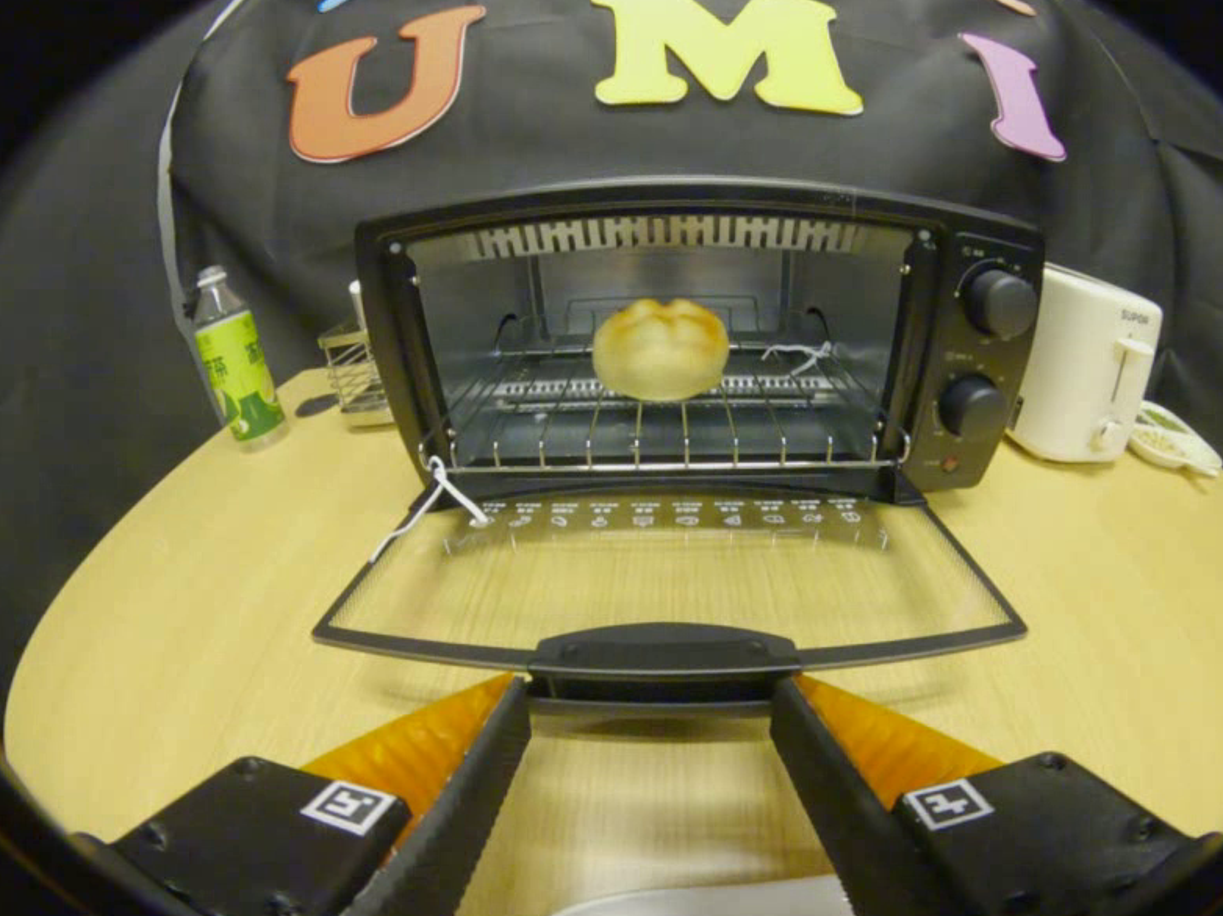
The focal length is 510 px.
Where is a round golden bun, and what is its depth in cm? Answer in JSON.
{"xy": [659, 347], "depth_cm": 23.3}
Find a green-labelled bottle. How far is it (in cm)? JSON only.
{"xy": [233, 358], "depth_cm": 32.1}
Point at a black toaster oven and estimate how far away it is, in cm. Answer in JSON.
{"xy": [970, 352], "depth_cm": 20.6}
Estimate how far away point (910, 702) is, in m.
0.173
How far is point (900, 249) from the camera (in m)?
0.195
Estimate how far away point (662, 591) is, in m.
0.237
